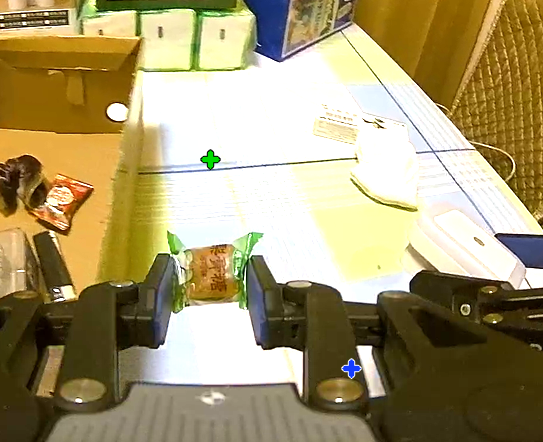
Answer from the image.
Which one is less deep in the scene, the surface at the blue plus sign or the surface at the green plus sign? surface at the blue plus sign
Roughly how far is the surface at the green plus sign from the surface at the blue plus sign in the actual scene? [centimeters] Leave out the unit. 45.0
